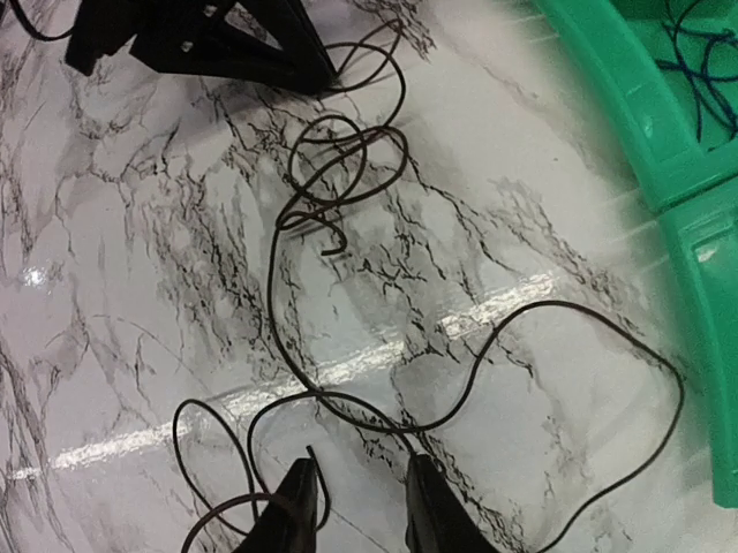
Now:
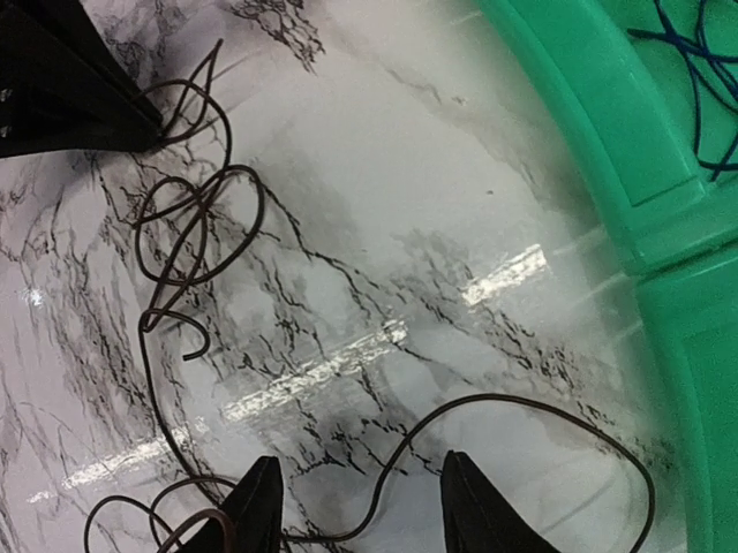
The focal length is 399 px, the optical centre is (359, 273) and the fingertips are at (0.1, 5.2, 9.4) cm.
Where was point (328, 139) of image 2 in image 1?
[440, 109]
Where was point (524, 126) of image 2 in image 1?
[578, 119]
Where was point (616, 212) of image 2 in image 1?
[646, 167]
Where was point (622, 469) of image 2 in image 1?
[651, 374]
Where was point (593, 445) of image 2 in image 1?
[629, 350]
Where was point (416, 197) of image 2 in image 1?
[505, 156]
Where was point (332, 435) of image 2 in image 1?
[435, 328]
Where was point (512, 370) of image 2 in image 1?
[572, 284]
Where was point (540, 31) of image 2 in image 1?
[601, 51]
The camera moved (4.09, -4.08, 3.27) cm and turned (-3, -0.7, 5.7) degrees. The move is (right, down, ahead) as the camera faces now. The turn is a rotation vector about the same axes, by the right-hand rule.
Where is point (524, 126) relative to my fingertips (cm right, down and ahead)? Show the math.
Same point in image 1: (578, 119)
Lens distortion: too large to triangulate
Depth by eye ≈ 11.7 cm
Right of the camera ≈ 5.4 cm
Down from the camera ≈ -4.8 cm
Offset = (right, down, depth) - fingertips = (5.4, -4.8, 11.7) - (0.1, 5.2, 9.4) = (5.3, -10.0, 2.3) cm
Between the fingers? no
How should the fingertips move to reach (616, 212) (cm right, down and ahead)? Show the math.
Same point in image 1: (646, 167)
Lens distortion: too large to triangulate
Depth by eye ≈ 7.9 cm
Right of the camera ≈ 6.0 cm
Down from the camera ≈ -1.4 cm
Offset = (right, down, depth) - fingertips = (6.0, -1.4, 7.9) - (0.1, 5.2, 9.4) = (5.9, -6.6, -1.5) cm
Between the fingers? no
